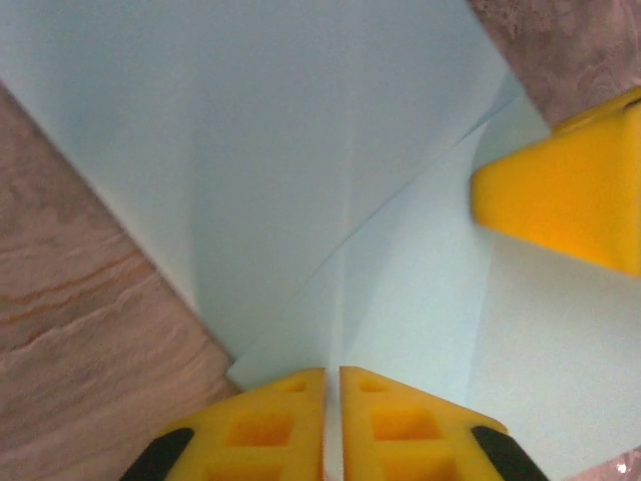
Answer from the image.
From where this photo was taken, how far away is the light cyan-blue paper at x=285, y=149?
8.7 cm

Would the tool's pointing direction hit within 2 cm of the light cyan-blue paper at x=285, y=149? (yes/no)
no

